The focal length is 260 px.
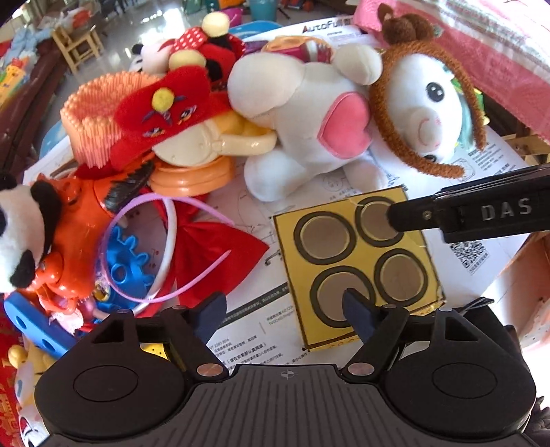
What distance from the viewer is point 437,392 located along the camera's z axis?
0.149ft

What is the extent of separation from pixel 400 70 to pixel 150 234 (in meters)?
0.277

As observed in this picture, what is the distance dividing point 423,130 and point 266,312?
0.199m

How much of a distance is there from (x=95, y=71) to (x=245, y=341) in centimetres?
241.3

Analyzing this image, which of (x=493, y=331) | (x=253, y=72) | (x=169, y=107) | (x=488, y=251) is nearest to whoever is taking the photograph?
(x=169, y=107)

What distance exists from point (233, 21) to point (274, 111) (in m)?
1.683

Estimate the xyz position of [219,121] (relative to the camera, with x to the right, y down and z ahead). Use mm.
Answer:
(-51, -88, 182)

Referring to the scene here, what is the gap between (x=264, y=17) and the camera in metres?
1.295

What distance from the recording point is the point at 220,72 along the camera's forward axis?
0.882ft

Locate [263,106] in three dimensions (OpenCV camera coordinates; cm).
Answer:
(-1.7, -9.9, 18.0)

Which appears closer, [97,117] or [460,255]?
[97,117]

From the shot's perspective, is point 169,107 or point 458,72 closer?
point 169,107

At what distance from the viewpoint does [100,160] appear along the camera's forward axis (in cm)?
16.6

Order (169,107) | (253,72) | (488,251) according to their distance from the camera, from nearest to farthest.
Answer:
(169,107)
(253,72)
(488,251)

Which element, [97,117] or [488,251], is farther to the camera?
[488,251]

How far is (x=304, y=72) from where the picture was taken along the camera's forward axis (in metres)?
0.170

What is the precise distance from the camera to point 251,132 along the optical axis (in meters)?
0.209

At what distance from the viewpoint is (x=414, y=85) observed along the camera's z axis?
167 mm

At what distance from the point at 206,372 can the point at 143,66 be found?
1.214ft

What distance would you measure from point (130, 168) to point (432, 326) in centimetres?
22.6

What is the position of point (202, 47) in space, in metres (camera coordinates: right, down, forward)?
(-0.107, -0.244, 0.255)

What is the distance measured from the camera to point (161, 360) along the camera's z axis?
0.200 ft

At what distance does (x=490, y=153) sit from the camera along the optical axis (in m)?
0.276
